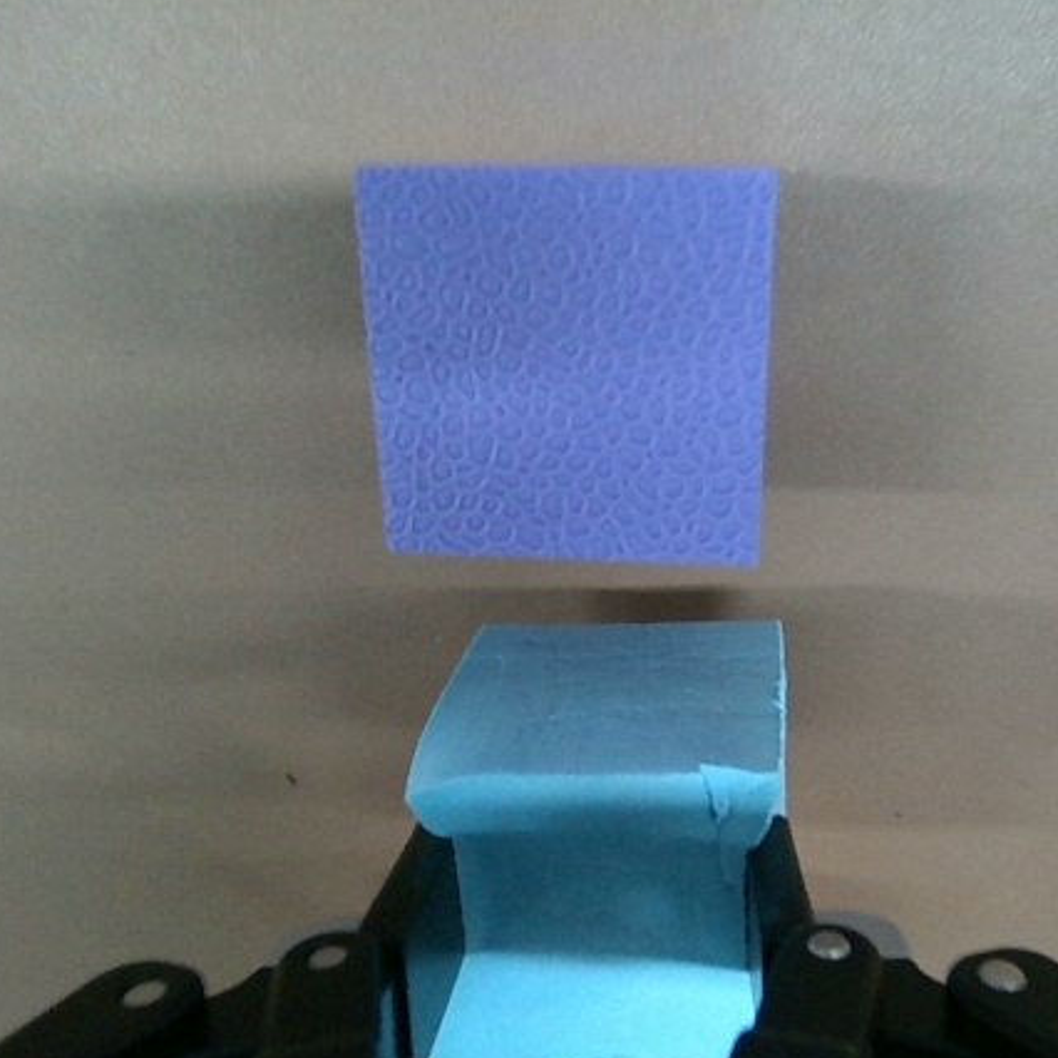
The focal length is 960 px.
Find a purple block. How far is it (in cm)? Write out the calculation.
Position in the image: (569, 319)
Edges: (370, 360), (765, 367)
Span in the image = sqrt((765 - 370)**2 + (367 - 360)**2) = 395 px
Physical span ~ 6.1 cm
Depth = focal length * physical span / span in the image = 960 * 6.1 / 395 = 14.8 cm
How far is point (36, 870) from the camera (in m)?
0.27
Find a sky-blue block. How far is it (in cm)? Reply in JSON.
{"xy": [597, 763], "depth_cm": 14.9}
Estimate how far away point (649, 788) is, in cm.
14.6
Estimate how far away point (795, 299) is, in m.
0.20
